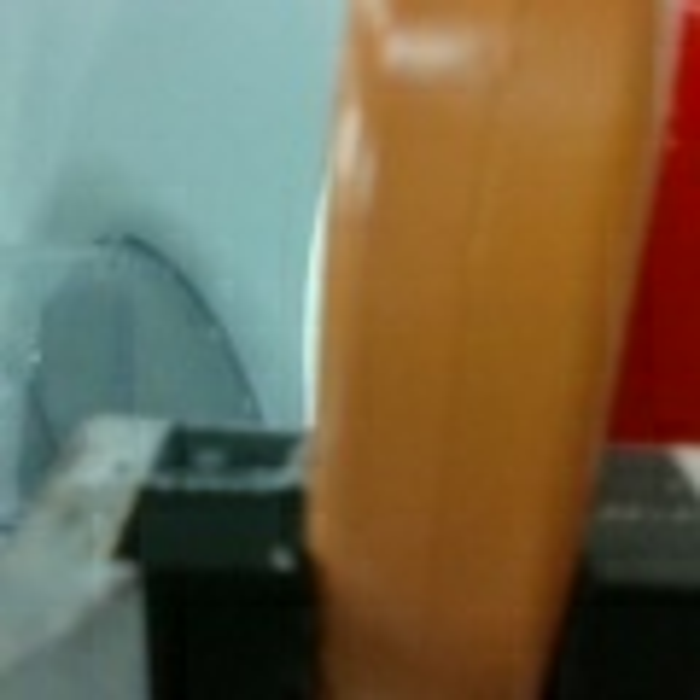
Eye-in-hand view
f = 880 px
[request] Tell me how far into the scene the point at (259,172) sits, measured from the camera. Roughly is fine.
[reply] 23 cm
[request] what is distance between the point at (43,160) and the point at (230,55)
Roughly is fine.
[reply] 15 cm
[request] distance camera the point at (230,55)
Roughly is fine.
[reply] 24 cm
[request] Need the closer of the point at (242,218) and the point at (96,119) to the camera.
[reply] the point at (242,218)
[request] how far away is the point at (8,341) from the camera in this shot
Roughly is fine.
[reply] 26 cm
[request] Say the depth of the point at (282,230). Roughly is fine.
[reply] 23 cm
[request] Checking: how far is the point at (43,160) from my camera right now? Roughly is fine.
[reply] 36 cm
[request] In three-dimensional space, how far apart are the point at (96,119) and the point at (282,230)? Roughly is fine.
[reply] 13 cm
